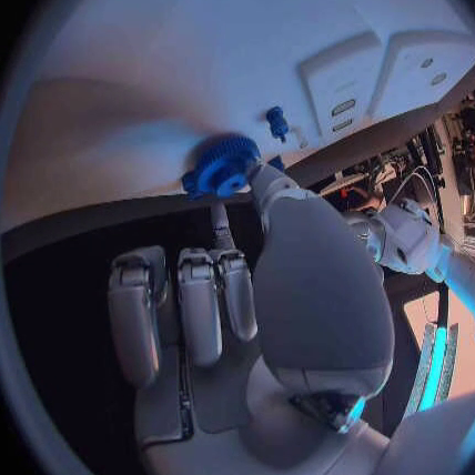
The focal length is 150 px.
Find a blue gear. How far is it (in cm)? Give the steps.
Position in the image: (229, 164)
Endpoints: (192, 198), (254, 142)
Span in pixels = sqrt((254 - 192)**2 + (198 - 142)**2) = 84 px
Actual span ~ 7.2 cm
Depth = focal length * actual span / span in pixels = 150 * 7.2 / 84 = 12.9 cm
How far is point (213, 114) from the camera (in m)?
0.08
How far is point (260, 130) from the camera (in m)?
0.12
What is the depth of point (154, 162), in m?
0.09
